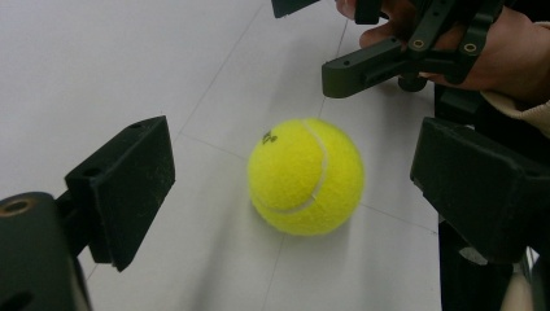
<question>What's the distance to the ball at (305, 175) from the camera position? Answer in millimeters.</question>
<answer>Looks like 135 millimeters.</answer>
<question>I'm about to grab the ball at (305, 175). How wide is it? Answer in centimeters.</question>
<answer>Close to 6.1 centimeters.</answer>
